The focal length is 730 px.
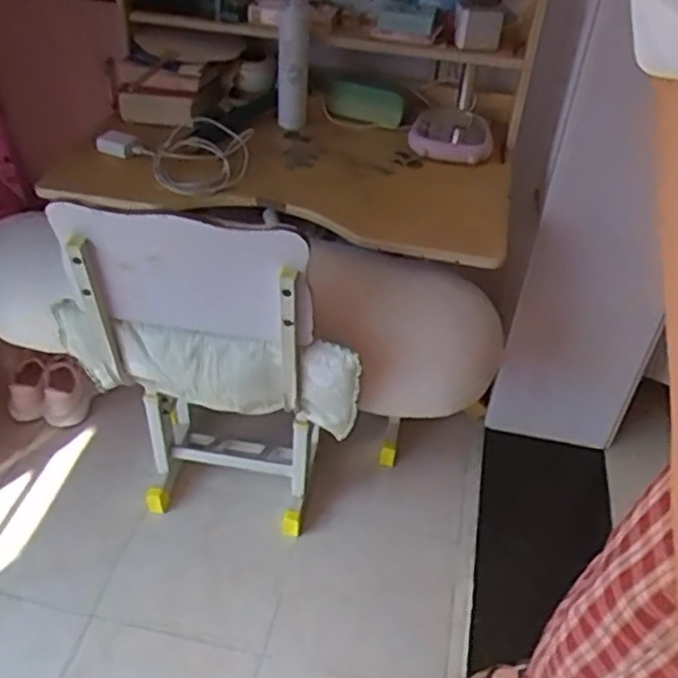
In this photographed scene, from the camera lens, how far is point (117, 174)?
3.843ft

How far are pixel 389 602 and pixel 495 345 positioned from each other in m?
0.492

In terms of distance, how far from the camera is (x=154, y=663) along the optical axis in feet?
3.827

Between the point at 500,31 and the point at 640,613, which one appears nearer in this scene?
the point at 640,613

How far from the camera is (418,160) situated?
1259 millimetres

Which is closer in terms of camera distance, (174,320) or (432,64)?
(174,320)

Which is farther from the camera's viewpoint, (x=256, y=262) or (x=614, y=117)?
(x=614, y=117)

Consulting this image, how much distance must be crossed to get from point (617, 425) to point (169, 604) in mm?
926

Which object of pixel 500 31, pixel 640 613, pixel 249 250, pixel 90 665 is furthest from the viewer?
pixel 500 31

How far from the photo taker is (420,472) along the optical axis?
148.5cm

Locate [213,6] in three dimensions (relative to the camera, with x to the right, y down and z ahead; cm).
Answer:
(-22.9, -60.7, 132.4)

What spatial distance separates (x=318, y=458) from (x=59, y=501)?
19.89 inches

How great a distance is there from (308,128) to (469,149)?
11.58 inches

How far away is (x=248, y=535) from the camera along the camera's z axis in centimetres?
134.1

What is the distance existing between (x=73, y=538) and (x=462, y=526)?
2.394ft

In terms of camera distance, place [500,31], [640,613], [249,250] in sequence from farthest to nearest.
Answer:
[500,31]
[249,250]
[640,613]

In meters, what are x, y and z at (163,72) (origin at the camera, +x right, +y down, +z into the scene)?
(-0.307, -0.465, 1.267)

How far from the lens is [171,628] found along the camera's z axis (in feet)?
3.980

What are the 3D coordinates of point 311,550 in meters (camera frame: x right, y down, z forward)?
(-0.050, 0.389, 1.336)

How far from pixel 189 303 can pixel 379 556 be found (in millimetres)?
636

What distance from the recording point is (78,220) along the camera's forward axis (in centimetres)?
87.6

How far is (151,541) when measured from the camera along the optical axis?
1315mm

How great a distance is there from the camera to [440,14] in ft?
4.266
